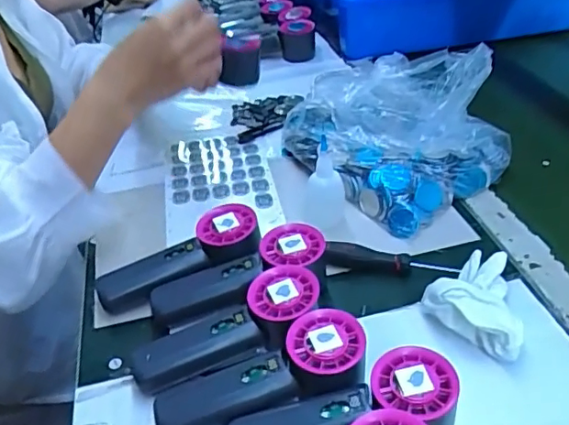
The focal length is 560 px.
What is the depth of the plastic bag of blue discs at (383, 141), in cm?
65.3
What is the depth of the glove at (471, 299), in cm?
46.5
